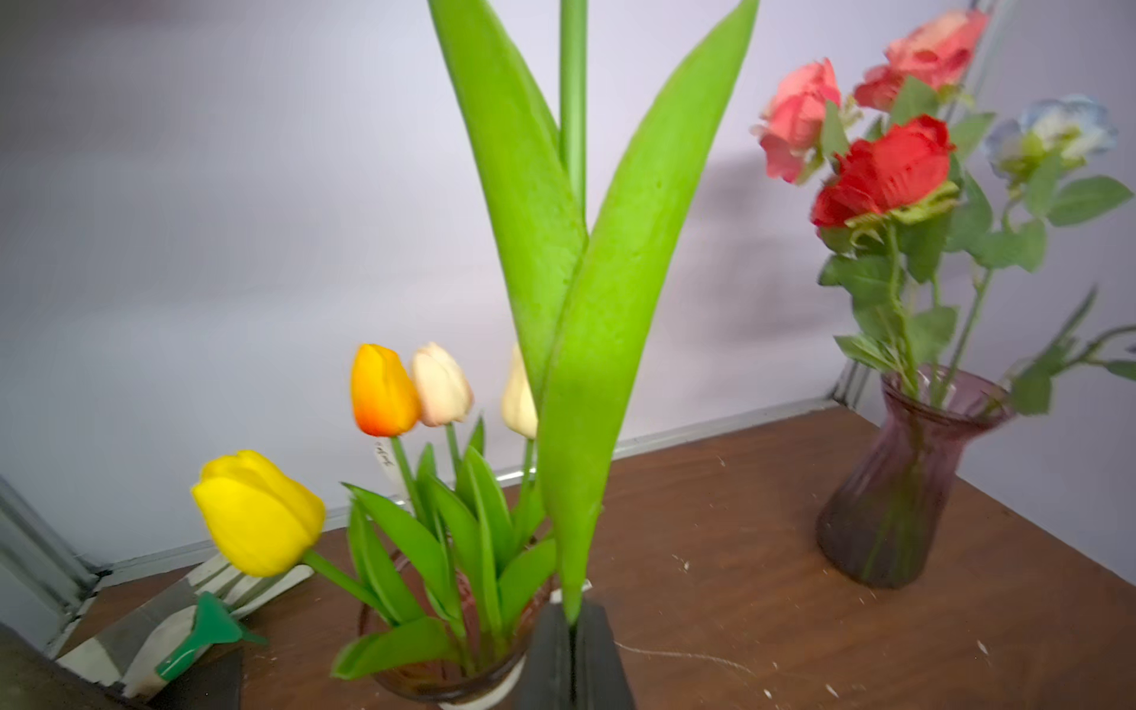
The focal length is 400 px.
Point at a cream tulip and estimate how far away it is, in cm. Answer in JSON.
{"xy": [439, 378], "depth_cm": 22.6}
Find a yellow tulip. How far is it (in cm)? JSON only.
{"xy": [262, 513], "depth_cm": 14.0}
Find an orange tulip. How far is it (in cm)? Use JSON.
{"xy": [384, 395], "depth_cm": 19.5}
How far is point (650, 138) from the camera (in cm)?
7.1
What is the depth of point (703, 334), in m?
0.601
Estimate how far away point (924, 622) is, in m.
0.408
